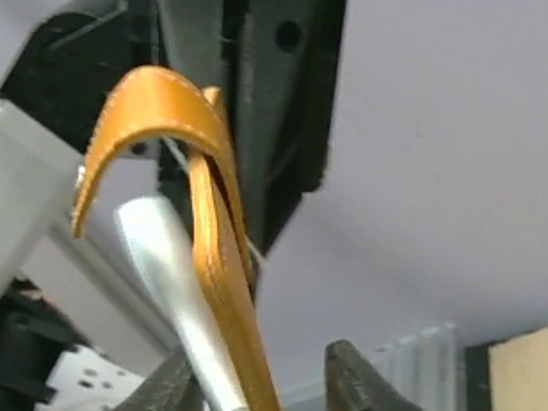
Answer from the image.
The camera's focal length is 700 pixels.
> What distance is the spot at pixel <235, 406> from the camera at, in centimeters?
11.1 cm
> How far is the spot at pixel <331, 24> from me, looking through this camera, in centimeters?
24.5 cm
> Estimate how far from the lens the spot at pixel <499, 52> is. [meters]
0.599 m
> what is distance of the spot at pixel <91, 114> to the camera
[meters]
0.332 m
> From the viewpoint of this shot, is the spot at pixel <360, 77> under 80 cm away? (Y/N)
Y
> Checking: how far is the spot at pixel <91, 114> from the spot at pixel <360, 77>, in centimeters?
35.0 cm
